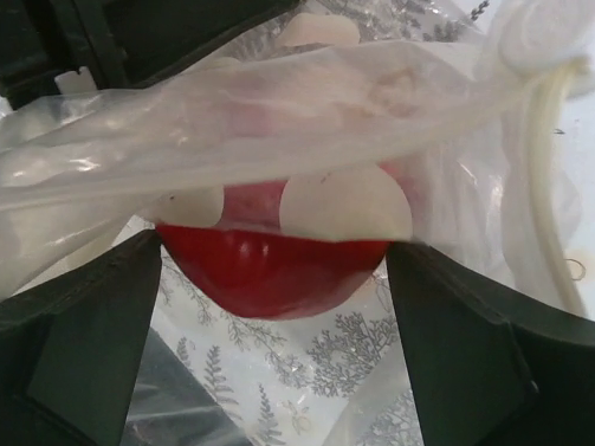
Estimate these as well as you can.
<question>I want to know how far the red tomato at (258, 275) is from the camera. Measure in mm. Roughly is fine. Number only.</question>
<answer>119</answer>
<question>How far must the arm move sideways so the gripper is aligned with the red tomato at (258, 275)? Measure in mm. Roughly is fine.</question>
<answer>left: 4</answer>
